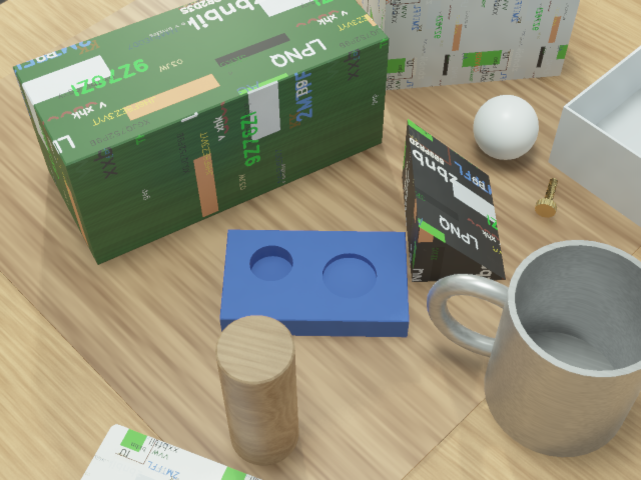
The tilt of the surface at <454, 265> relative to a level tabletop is 90°.
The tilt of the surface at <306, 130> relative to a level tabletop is 90°.
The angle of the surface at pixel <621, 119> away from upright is 90°.
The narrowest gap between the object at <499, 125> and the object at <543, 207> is 0.021 m.
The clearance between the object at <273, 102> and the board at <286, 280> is 0.024 m.
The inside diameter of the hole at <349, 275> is 0.029 m.
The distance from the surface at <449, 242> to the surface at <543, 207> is 0.078 m.
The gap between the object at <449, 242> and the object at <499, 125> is 0.010 m.
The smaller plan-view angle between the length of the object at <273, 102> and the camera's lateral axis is 29°.
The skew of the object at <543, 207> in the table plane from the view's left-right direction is 70°.
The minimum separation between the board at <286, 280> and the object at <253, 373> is 0.040 m.
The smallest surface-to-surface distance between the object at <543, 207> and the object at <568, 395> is 0.075 m.
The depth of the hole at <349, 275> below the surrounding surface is 0.004 m.
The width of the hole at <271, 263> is 0.024 m.
